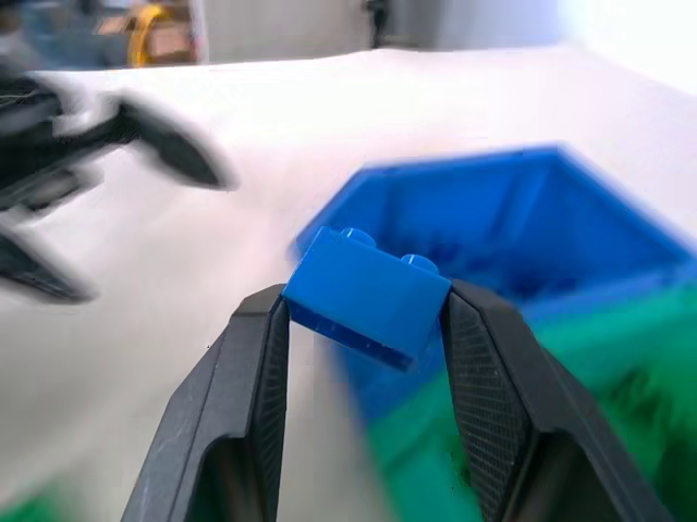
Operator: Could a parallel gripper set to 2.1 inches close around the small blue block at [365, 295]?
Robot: yes
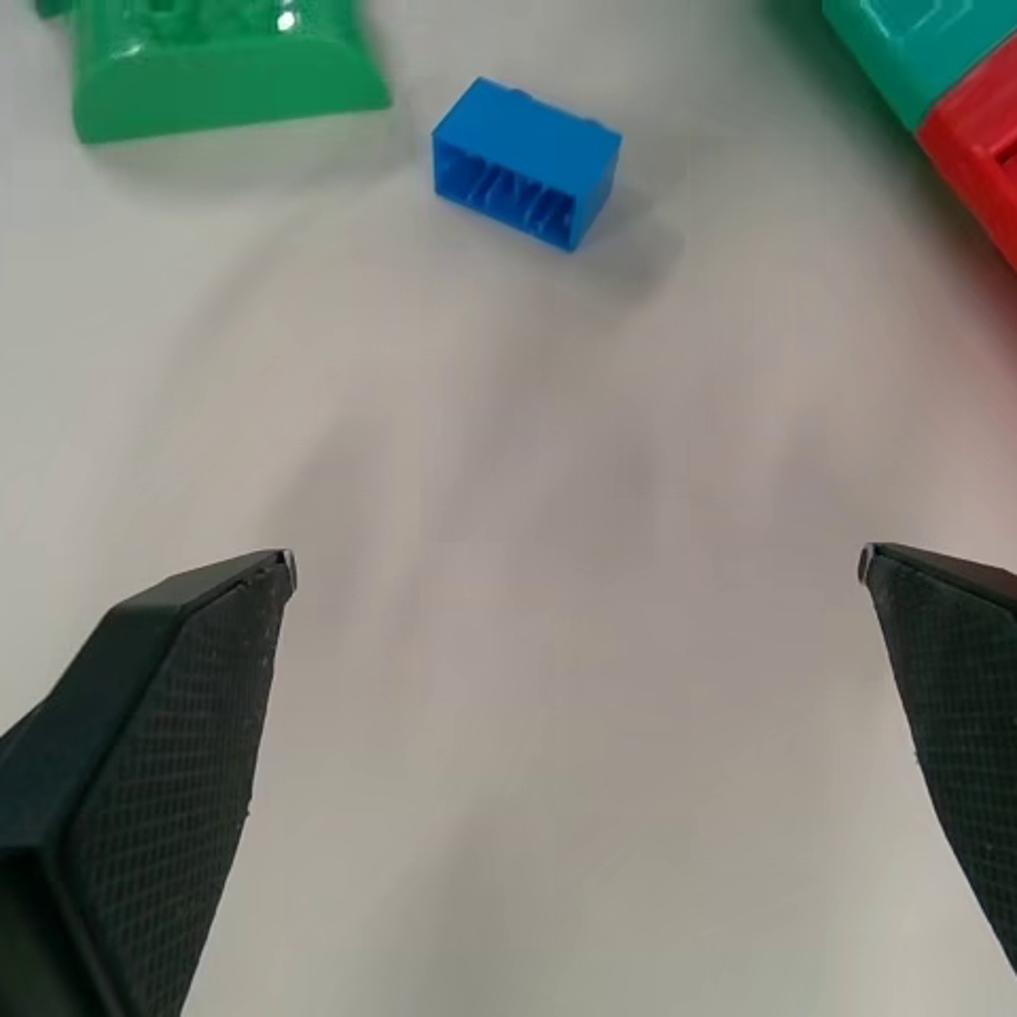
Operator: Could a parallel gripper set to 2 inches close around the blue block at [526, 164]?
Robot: yes
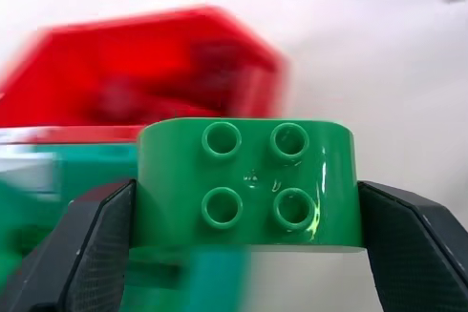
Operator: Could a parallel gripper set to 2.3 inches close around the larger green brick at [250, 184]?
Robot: yes
